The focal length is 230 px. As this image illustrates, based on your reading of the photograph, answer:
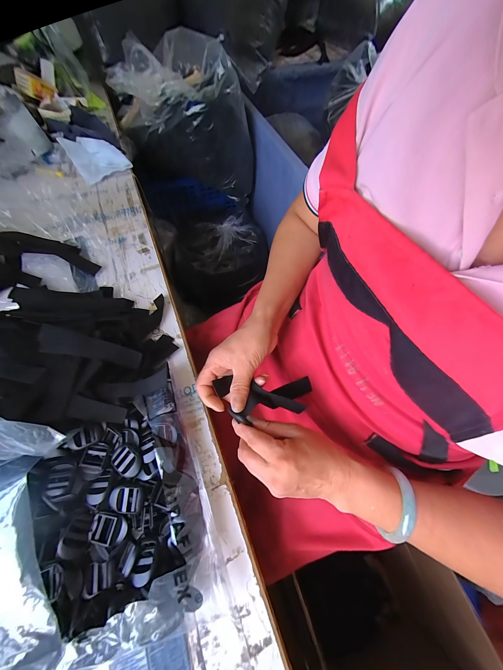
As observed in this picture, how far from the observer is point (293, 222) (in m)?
0.370

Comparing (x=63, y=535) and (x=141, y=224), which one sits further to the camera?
(x=141, y=224)

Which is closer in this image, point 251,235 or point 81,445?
point 81,445

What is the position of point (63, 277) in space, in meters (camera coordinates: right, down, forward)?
(-0.347, -0.105, 0.421)

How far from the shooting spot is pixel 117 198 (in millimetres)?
530

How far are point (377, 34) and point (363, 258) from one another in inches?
54.01

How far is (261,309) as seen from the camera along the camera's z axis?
0.996 feet

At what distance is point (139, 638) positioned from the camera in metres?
0.215

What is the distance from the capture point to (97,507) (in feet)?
0.876

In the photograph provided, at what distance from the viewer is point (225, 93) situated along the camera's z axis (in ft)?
2.064

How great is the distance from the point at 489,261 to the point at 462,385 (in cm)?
9.7

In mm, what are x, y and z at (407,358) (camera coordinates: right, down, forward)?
(135, 20, 198)

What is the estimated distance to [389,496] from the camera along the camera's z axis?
235 millimetres

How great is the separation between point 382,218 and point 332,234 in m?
0.066

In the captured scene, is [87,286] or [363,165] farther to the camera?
[87,286]

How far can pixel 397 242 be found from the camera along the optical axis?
189mm

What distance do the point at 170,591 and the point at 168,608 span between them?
1.5 cm

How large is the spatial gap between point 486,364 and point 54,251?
0.628m

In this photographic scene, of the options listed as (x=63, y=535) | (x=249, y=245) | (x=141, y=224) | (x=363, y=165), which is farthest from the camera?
(x=249, y=245)

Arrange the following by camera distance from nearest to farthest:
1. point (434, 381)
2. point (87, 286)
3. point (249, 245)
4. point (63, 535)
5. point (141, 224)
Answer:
point (434, 381)
point (63, 535)
point (87, 286)
point (141, 224)
point (249, 245)

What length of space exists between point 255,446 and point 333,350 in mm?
149

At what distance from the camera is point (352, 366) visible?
28.0cm

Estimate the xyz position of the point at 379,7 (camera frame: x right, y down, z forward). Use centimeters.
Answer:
(49.7, -126.8, 88.6)
